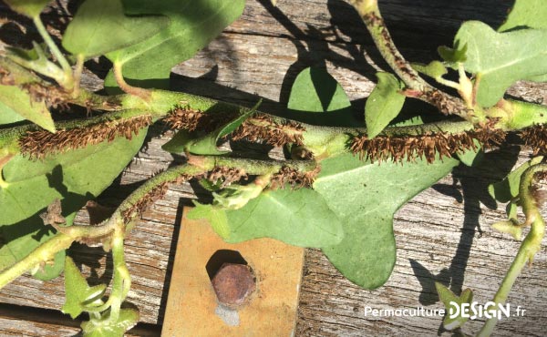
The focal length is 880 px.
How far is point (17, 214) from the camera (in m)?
0.262
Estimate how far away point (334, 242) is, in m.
0.254
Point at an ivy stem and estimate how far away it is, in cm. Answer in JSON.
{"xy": [118, 273], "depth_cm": 24.7}
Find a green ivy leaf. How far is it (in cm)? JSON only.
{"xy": [284, 225], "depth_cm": 25.4}
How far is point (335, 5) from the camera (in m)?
0.263
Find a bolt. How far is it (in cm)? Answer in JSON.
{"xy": [233, 284], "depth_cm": 26.8}
